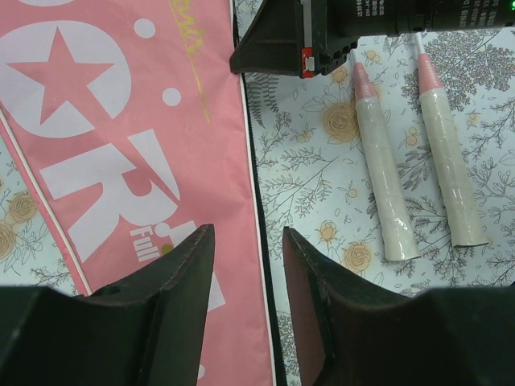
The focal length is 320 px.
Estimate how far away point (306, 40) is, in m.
0.212
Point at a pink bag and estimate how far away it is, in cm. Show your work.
Pixel: (124, 133)
Endpoints: (38, 203), (253, 179)
Size in pixels = sqrt((253 - 38)^2 + (203 - 179)^2) = 216 px
Physical size: about 18.2 cm
Distance = focal length * physical size / size in pixels = 320 * 18.2 / 216 = 27.0 cm
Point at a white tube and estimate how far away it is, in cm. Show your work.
Pixel: (465, 225)
Endpoints: (428, 90), (471, 246)
Size in pixels = sqrt((471 - 428)^2 + (246 - 90)^2) = 162 px
Physical size: about 16.1 cm
Distance = focal length * physical size / size in pixels = 320 * 16.1 / 162 = 31.8 cm
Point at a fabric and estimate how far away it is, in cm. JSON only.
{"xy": [315, 186], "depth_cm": 32.2}
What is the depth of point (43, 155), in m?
0.254
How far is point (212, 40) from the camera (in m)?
0.284
